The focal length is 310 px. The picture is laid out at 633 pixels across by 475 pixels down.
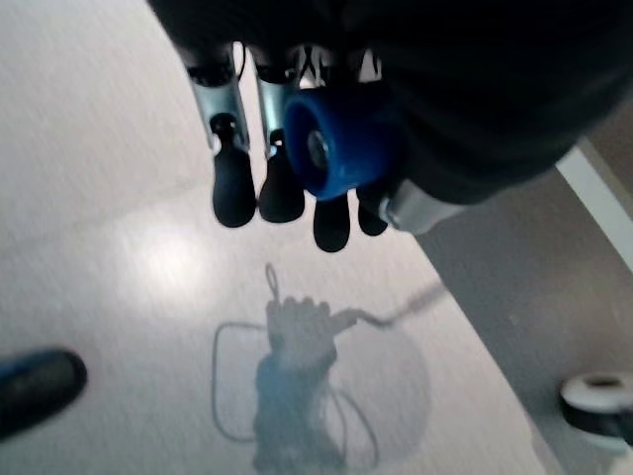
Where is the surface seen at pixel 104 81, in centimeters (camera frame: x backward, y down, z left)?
(-43.8, -24.8, 30.8)

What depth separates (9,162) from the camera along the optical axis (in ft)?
1.225

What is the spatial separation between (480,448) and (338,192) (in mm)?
468

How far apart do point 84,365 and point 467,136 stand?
16.48 inches

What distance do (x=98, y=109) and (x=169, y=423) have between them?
41.8 centimetres

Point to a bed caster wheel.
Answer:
(599, 401)

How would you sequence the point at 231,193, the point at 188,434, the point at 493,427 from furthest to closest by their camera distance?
the point at 493,427 → the point at 188,434 → the point at 231,193

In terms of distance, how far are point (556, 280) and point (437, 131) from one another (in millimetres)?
600

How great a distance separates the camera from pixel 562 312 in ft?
1.672

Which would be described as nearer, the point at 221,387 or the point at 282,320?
the point at 221,387

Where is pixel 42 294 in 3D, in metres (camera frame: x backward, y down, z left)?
(-0.342, 0.043, 0.310)

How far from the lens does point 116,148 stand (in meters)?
0.413

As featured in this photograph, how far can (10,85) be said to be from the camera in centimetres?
40.2

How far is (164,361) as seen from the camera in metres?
0.354

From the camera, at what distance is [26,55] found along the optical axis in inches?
16.53

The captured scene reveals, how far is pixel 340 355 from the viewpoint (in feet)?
1.318

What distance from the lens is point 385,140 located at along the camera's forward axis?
8.5 cm

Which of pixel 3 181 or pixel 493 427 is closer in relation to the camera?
pixel 3 181
